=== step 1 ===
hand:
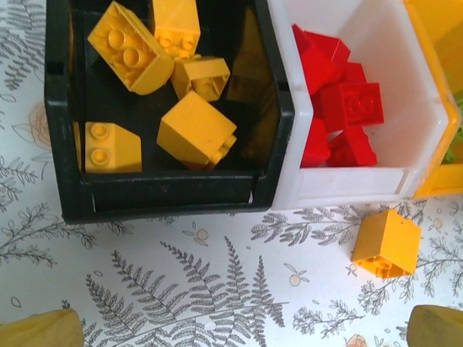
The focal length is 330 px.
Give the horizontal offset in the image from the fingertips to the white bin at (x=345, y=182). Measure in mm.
70 mm to the right

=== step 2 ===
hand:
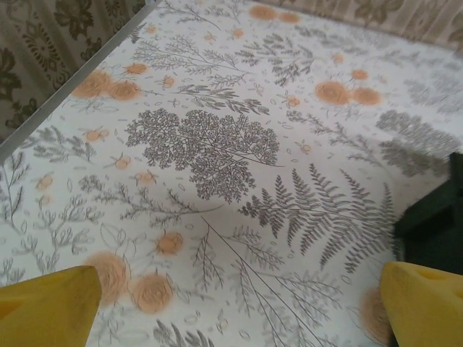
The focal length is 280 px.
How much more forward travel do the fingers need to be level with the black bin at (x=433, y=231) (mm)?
97 mm

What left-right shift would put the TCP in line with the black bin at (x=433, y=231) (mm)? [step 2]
145 mm to the right

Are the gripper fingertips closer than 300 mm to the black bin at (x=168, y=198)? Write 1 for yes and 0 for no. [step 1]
1

